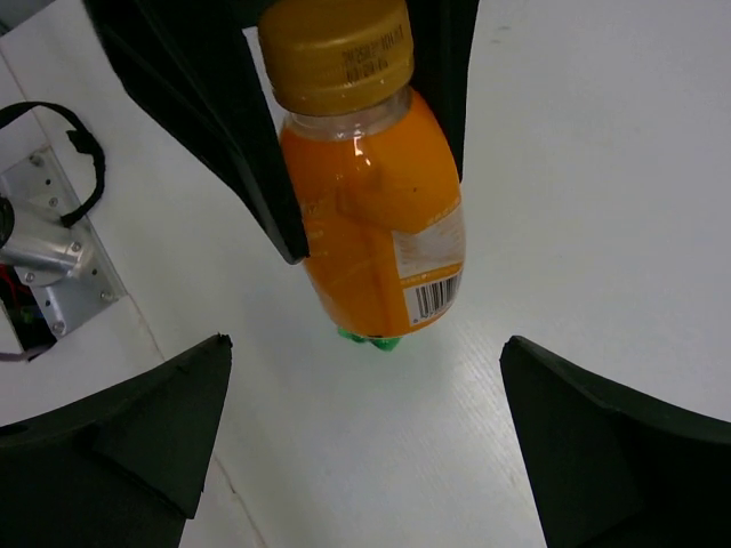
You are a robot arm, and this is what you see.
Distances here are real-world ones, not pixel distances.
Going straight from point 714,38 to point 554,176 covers 208mm.
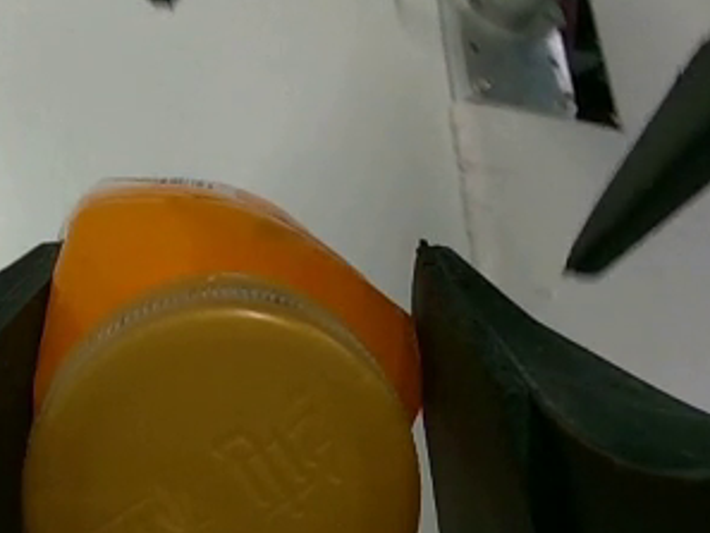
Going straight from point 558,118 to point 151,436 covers 554mm.
